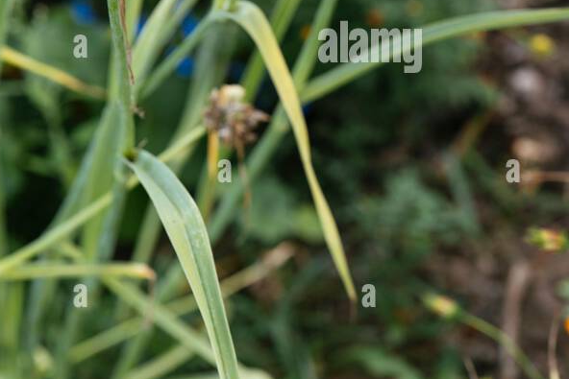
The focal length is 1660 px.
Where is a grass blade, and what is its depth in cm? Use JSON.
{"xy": [297, 126], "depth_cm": 67.3}
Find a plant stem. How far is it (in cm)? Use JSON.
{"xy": [117, 26], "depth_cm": 64.8}
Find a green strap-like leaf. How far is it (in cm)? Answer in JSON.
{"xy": [207, 299], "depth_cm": 63.5}
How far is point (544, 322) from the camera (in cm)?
106.1
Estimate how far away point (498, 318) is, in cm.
106.5
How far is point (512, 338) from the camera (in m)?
1.038
